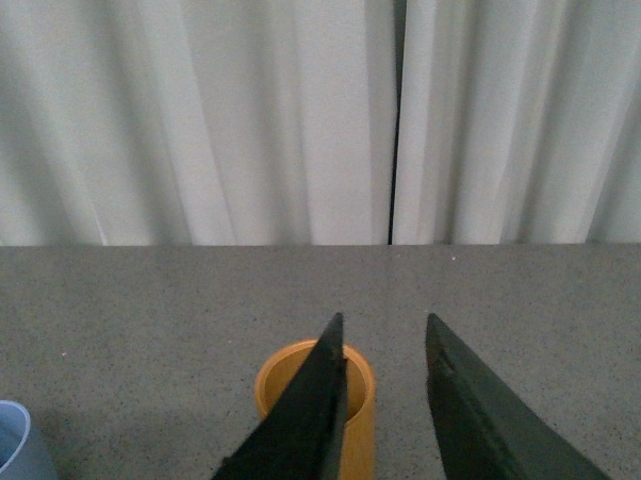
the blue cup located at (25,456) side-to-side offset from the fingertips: Left 22 cm
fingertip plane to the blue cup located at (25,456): 9 cm
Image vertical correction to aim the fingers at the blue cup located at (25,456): Down
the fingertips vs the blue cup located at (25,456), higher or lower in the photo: Higher
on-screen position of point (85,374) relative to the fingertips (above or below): Below
